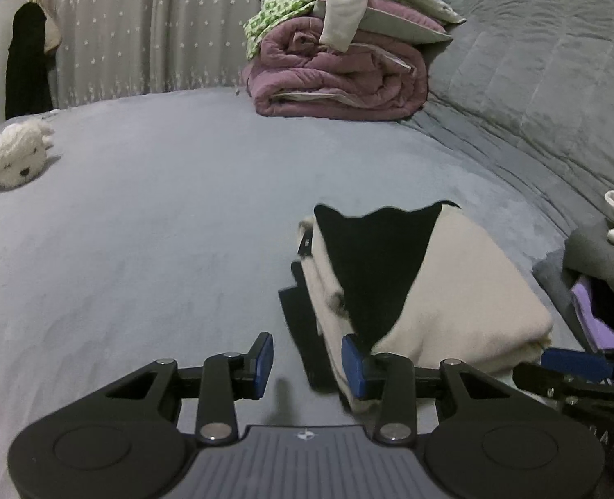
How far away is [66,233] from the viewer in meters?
0.271

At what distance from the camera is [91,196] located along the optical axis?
344mm

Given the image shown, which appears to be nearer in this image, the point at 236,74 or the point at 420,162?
the point at 420,162

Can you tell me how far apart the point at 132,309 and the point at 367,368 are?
18.8cm

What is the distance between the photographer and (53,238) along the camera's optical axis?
10.32 inches

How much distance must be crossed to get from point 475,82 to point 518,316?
691mm

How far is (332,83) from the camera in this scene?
2.463 feet

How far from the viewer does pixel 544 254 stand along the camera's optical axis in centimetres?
32.5

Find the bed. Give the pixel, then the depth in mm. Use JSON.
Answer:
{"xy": [159, 239], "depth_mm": 278}

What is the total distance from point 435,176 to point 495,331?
1.234 ft

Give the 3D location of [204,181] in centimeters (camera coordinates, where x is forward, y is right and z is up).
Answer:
(39.3, -13.8, 9.3)

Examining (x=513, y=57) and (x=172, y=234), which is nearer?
(x=172, y=234)

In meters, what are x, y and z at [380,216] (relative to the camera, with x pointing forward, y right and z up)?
(0.271, 0.066, 0.031)

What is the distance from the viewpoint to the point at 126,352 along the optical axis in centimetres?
17.2

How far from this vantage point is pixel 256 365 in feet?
0.325

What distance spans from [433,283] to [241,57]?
231.5cm

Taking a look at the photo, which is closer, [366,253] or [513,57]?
[366,253]

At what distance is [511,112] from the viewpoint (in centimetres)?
50.5
